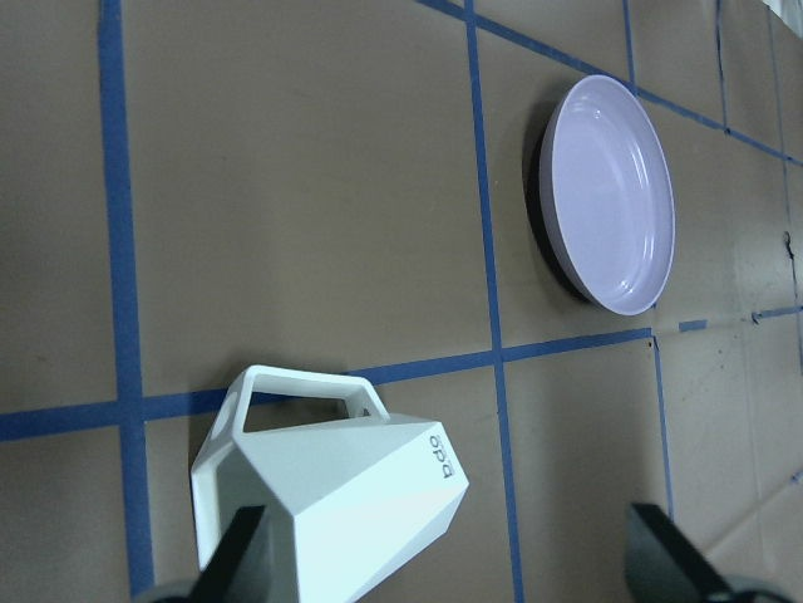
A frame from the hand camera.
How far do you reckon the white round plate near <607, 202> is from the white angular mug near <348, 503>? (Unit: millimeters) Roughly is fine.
386 millimetres
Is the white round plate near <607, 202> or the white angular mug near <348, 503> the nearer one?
the white angular mug
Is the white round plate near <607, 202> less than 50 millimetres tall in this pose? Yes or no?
yes
